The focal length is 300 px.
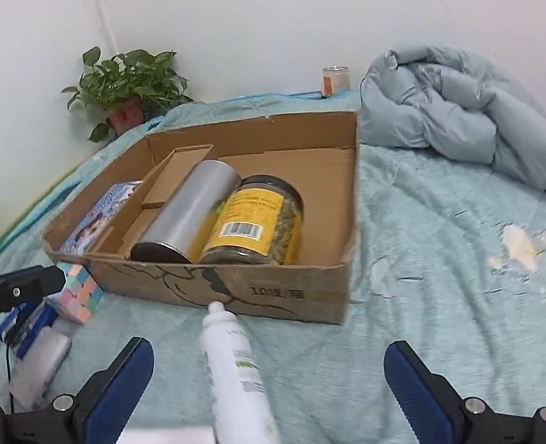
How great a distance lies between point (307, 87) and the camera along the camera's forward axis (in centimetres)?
88.8

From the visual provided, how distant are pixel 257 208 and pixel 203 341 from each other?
11.7 cm

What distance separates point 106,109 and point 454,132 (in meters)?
0.956

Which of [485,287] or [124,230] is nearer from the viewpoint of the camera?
[485,287]

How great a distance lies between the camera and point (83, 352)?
255 mm

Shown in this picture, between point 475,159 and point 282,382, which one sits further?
point 475,159

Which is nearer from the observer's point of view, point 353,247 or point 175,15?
point 353,247

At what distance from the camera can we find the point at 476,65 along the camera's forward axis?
0.393 m

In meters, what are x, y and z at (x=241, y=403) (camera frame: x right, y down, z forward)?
(-0.020, 0.115, 0.165)

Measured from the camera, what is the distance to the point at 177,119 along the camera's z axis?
0.795 meters

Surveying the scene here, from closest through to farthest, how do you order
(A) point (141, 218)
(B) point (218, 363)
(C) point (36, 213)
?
(B) point (218, 363) < (A) point (141, 218) < (C) point (36, 213)

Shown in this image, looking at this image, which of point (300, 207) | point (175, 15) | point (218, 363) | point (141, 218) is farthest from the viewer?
point (175, 15)

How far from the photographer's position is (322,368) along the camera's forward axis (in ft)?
0.695

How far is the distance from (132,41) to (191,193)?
943 millimetres

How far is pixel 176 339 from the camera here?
25.6 centimetres

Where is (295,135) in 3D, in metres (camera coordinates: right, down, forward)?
(0.037, -0.142, 0.477)

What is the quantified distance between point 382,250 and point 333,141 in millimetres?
244

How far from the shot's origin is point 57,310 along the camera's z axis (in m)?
0.290

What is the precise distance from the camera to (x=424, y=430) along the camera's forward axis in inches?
2.46

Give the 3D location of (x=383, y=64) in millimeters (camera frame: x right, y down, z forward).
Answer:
(197, -289, 462)

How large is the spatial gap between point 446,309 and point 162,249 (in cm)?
25.6

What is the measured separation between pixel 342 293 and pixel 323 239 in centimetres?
11.4

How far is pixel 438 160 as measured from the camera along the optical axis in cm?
42.6
